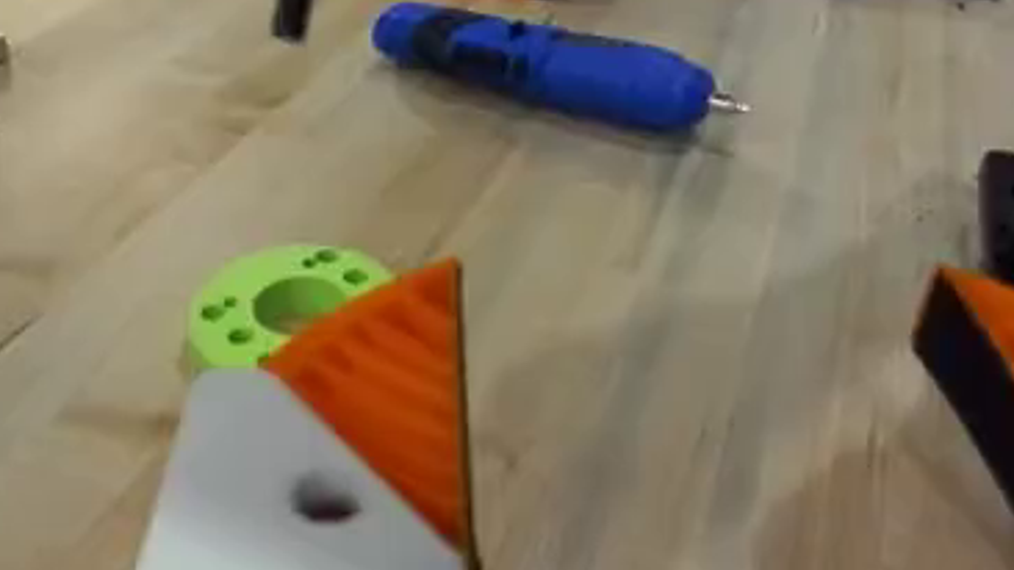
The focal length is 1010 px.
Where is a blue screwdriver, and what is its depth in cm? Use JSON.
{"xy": [630, 84], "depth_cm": 55.1}
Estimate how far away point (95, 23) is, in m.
0.656
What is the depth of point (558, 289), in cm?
45.6
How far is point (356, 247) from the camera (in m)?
0.474
